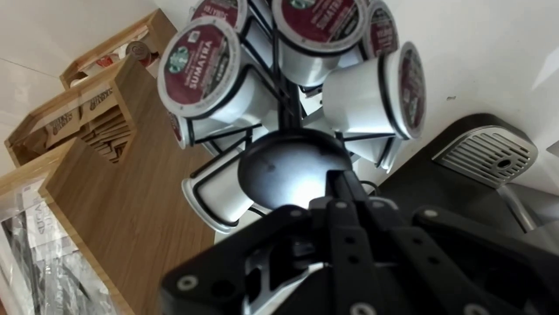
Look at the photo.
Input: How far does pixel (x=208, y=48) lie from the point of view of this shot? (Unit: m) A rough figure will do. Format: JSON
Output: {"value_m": 0.15}
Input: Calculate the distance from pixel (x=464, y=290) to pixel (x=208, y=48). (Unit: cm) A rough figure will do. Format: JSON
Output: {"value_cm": 13}
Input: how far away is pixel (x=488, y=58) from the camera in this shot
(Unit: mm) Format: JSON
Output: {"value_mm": 509}
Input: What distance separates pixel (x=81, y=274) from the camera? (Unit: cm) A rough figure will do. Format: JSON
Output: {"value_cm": 25}
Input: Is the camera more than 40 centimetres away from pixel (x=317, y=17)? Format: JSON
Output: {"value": false}
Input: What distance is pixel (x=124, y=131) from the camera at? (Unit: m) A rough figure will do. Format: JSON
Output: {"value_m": 0.36}
